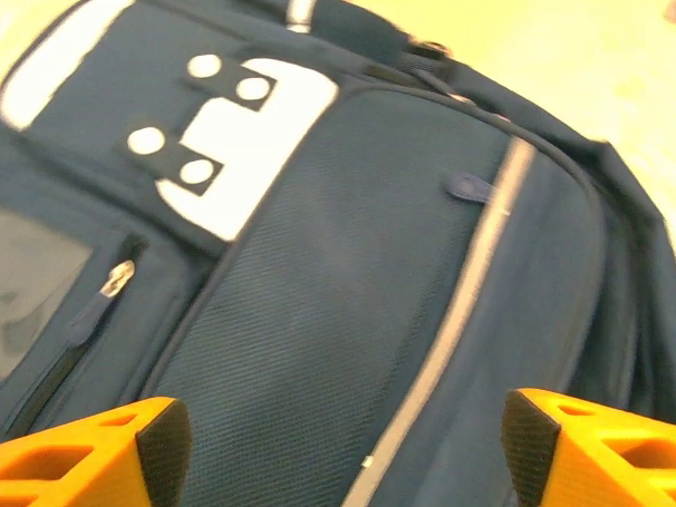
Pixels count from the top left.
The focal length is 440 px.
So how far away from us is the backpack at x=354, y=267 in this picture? 20.7 cm.
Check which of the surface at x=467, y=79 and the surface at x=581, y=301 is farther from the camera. The surface at x=467, y=79.
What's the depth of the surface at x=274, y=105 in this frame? 24.6 cm.
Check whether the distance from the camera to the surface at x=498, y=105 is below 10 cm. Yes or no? No.
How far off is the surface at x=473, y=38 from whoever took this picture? 35.8 cm.
